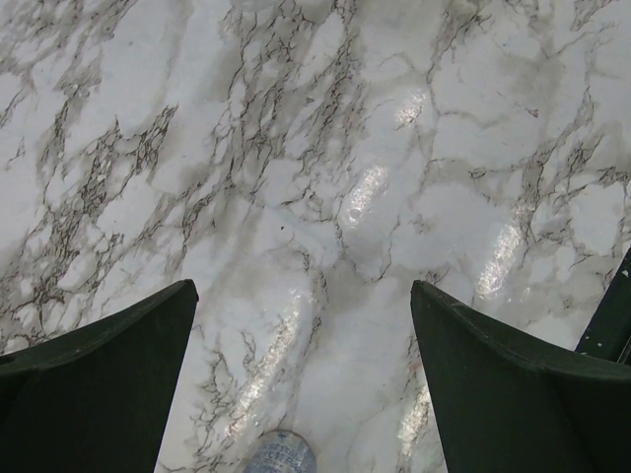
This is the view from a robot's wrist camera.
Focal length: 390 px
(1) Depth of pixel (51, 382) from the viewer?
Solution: 7.1 cm
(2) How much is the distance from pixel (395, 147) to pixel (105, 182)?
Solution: 25.2 cm
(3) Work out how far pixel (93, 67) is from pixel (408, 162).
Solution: 30.2 cm
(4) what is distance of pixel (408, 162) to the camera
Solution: 31.2 cm
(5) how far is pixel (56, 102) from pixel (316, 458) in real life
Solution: 38.3 cm
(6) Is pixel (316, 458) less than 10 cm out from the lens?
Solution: No
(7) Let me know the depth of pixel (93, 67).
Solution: 35.5 cm
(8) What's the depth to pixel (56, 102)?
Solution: 35.3 cm
